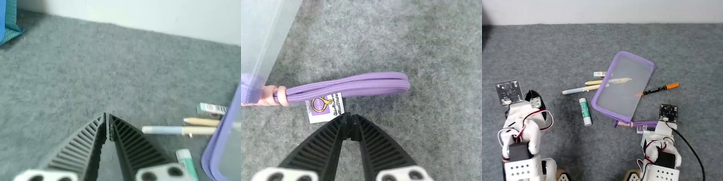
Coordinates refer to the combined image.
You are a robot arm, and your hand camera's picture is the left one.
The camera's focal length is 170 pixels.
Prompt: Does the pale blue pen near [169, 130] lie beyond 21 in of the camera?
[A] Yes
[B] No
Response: [B] No

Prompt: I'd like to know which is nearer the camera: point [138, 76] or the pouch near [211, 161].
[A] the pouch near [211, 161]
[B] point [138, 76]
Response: [A] the pouch near [211, 161]

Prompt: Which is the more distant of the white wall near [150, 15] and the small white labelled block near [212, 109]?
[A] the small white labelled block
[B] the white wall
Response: [B] the white wall

